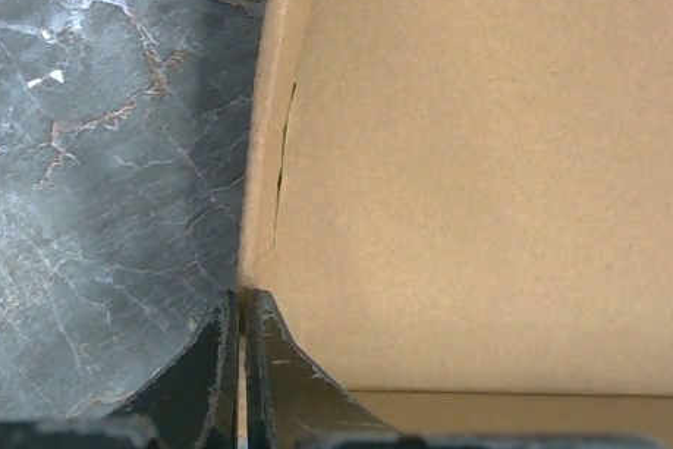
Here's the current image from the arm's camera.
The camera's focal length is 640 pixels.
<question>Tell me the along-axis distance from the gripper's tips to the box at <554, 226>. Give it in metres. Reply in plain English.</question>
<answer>0.042 m in the pointing direction.</answer>
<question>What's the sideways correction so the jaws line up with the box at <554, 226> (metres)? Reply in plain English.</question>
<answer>I'd say 0.095 m to the right.</answer>
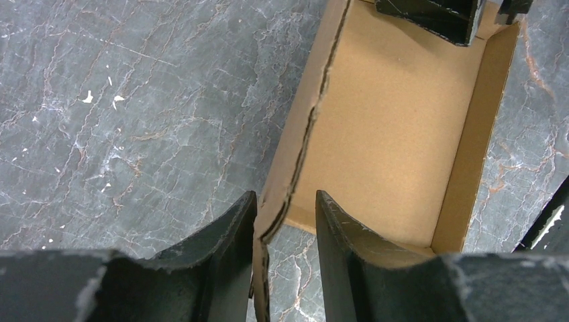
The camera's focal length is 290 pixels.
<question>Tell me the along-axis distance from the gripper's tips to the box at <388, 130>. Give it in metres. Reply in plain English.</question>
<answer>0.091 m in the pointing direction.</answer>
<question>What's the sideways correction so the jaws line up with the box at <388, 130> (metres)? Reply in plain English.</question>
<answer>I'd say 0.084 m to the right.</answer>
